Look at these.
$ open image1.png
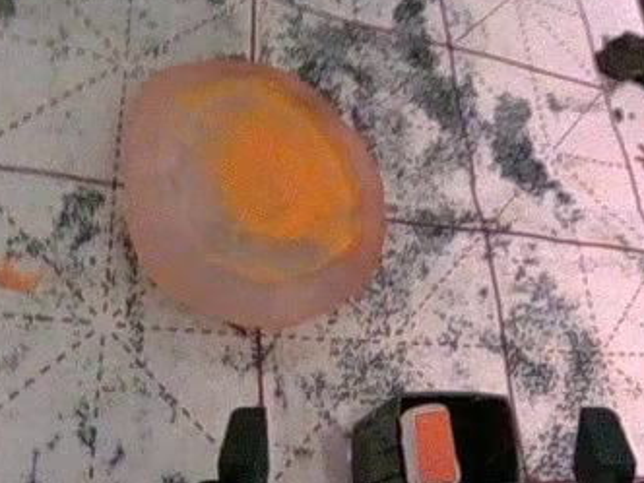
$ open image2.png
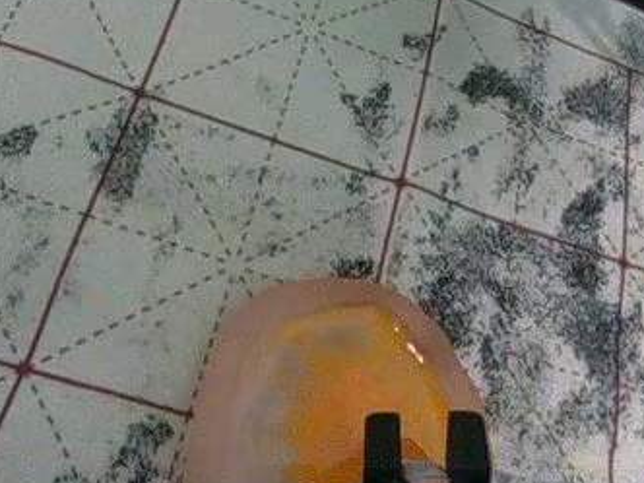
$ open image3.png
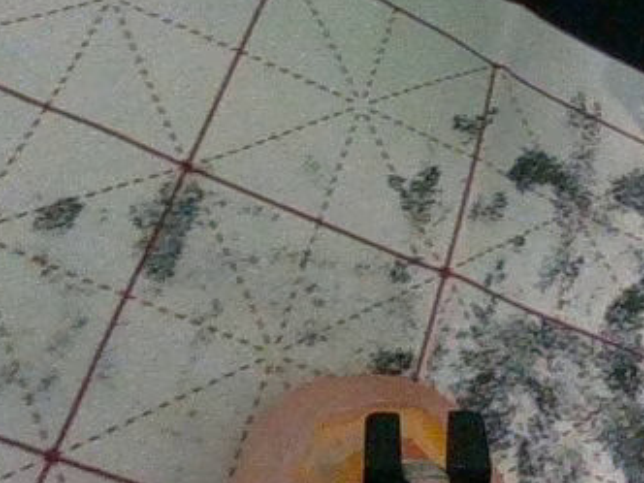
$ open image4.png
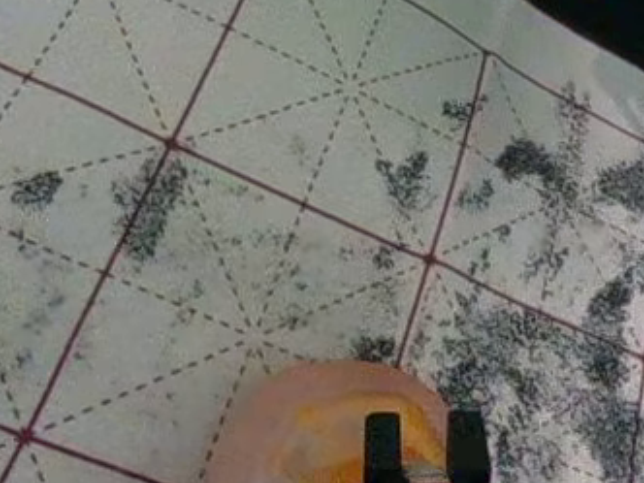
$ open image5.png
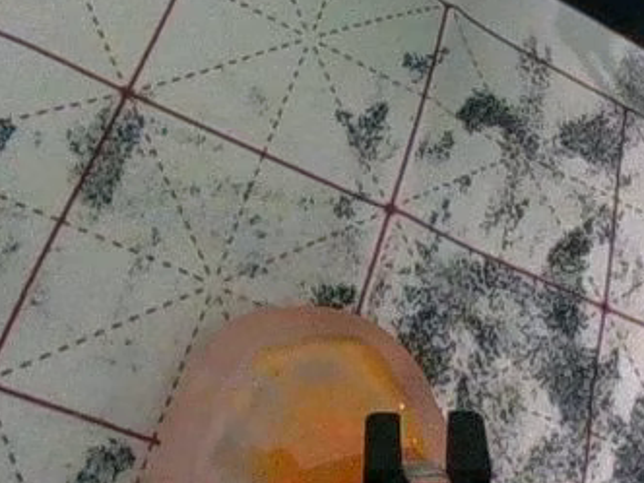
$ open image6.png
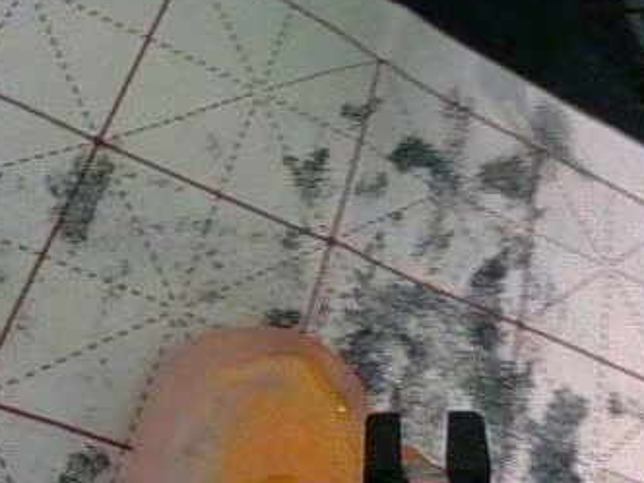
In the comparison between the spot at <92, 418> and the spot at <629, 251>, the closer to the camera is the spot at <92, 418>.
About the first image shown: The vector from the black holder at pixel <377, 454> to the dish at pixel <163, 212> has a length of 4.0 inches.
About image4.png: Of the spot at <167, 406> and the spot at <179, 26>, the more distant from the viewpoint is the spot at <179, 26>.
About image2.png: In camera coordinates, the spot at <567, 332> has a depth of 11.2 inches.
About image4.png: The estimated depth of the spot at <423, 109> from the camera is 11.6 inches.
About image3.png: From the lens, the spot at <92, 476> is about 8.9 inches away.
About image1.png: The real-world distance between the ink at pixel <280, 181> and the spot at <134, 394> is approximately 3.4 inches.
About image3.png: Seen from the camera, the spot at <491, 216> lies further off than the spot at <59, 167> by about 1.6 inches.
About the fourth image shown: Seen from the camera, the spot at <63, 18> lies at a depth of 10.3 inches.
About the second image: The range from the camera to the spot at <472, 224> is 11.3 inches.
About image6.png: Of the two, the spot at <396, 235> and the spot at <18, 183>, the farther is the spot at <396, 235>.
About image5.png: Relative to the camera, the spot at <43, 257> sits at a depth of 9.1 inches.
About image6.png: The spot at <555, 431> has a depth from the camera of 13.2 inches.
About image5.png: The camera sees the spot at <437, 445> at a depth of 9.5 inches.
